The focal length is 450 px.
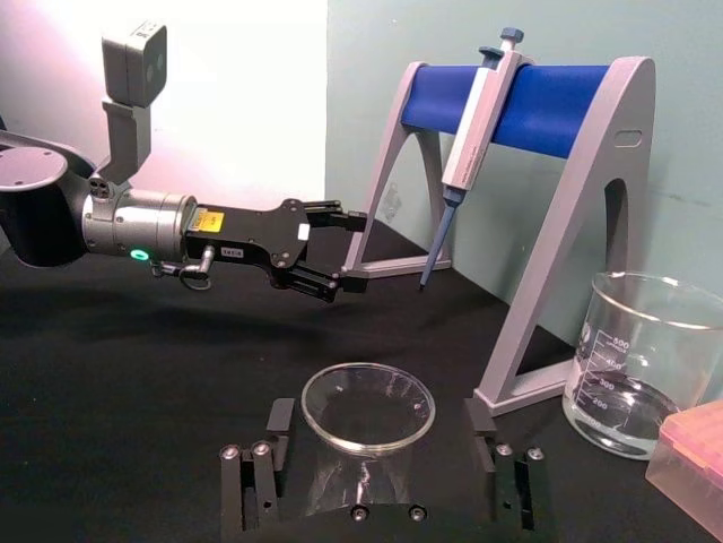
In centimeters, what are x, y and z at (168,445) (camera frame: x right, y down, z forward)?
(-13.5, 12.3, 31.3)

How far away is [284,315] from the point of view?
49.9 cm

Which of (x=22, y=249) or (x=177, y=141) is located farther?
(x=177, y=141)

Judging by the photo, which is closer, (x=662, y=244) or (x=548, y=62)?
(x=662, y=244)

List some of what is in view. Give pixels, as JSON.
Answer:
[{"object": "flask", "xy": [367, 408]}]

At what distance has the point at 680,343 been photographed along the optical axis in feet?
0.932

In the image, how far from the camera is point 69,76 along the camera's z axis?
2.831ft

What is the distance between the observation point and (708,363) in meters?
0.293

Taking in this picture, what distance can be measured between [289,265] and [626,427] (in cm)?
27.4

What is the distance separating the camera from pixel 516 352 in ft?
1.137

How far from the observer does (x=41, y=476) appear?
284mm

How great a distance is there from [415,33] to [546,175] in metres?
0.340

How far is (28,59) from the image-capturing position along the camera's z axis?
0.832 m

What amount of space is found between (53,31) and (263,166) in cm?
46.3

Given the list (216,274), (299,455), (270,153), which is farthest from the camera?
(270,153)

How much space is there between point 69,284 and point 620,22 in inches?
25.54

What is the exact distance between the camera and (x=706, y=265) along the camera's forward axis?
0.346 metres

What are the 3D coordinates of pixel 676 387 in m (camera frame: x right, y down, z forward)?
(0.216, 0.079, 0.300)
